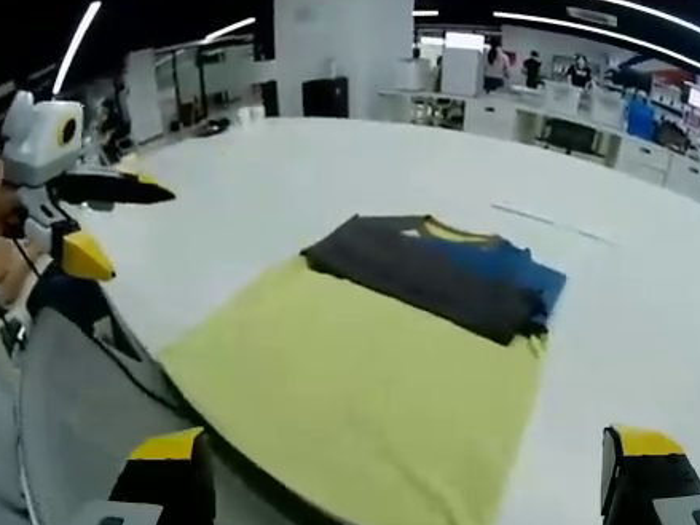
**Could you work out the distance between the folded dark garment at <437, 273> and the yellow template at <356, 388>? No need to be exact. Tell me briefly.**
The folded dark garment at <437, 273> and the yellow template at <356, 388> are 0.20 m apart.

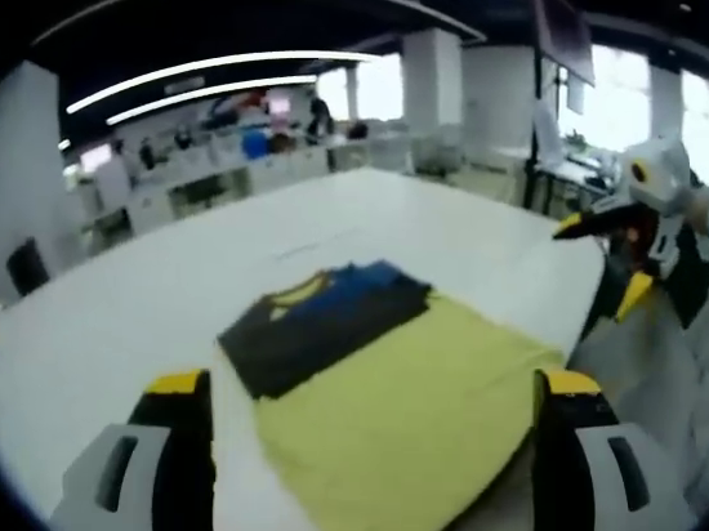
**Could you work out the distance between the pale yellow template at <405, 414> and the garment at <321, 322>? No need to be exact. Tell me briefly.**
The pale yellow template at <405, 414> and the garment at <321, 322> are 0.19 m apart.

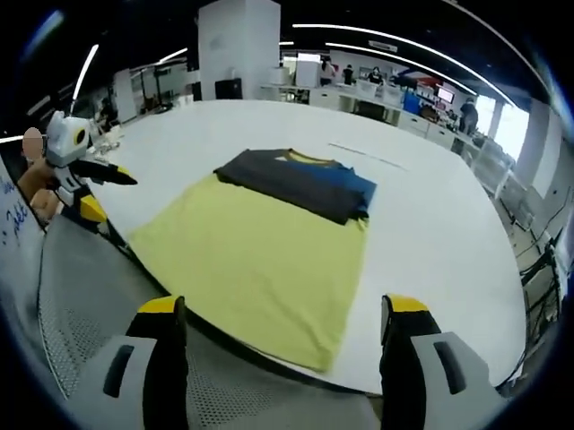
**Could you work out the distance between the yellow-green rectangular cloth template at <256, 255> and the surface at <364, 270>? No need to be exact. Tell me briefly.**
The yellow-green rectangular cloth template at <256, 255> and the surface at <364, 270> are 0.15 m apart.

